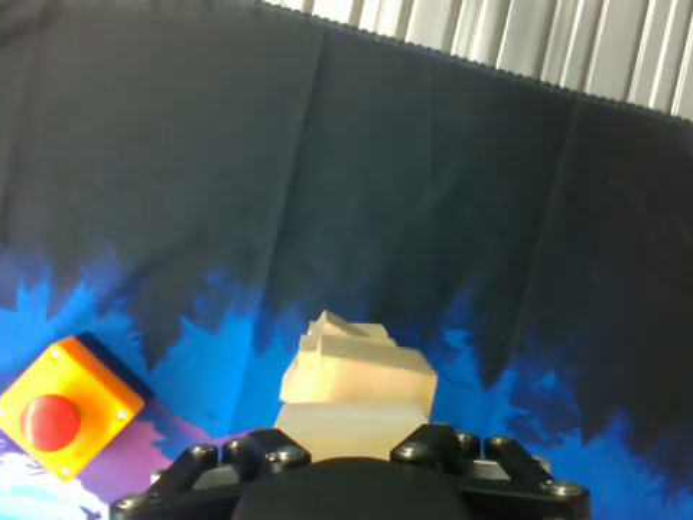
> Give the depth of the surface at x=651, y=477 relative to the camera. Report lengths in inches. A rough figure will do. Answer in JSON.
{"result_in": 22}
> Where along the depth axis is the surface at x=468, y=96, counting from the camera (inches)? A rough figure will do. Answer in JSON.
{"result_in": 21}
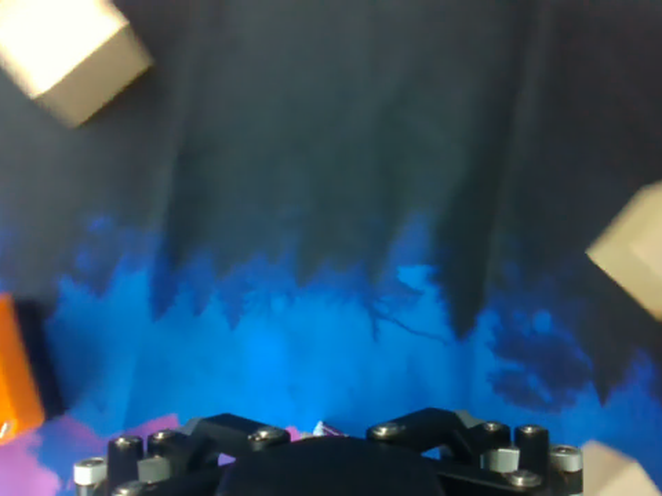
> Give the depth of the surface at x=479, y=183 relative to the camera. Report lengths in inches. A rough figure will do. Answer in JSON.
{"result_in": 16}
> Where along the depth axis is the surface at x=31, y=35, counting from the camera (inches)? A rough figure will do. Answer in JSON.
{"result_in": 14}
